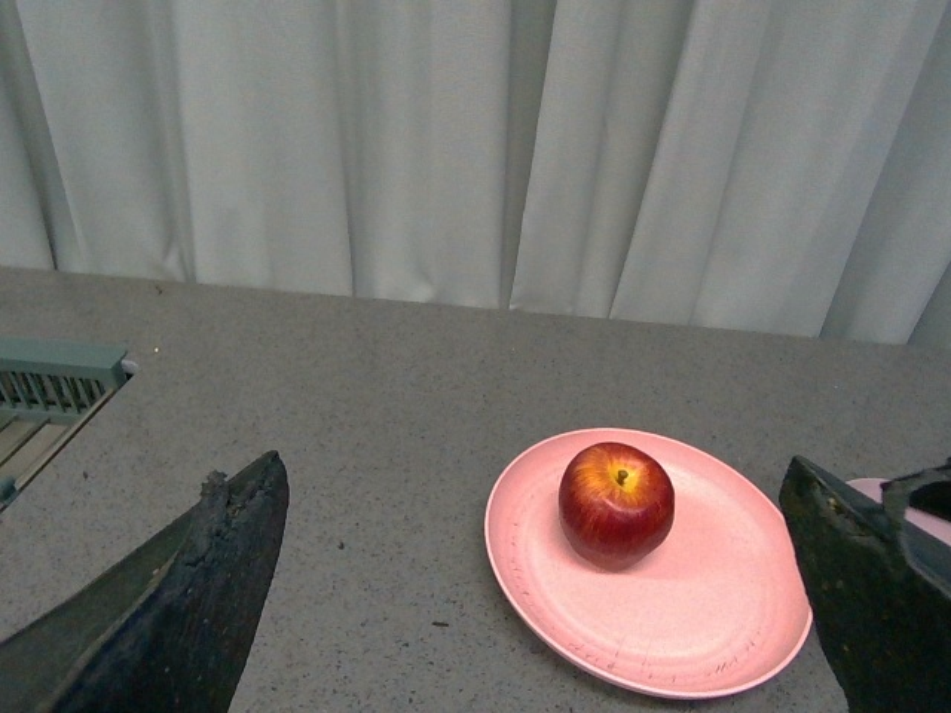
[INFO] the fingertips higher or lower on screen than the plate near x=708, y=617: higher
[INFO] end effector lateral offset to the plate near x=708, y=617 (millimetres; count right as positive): 146
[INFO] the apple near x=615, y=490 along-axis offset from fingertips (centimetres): 22.1
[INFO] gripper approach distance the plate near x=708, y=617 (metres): 0.178
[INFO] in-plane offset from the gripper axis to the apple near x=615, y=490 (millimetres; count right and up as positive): [84, -202]
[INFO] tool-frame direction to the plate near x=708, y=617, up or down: down
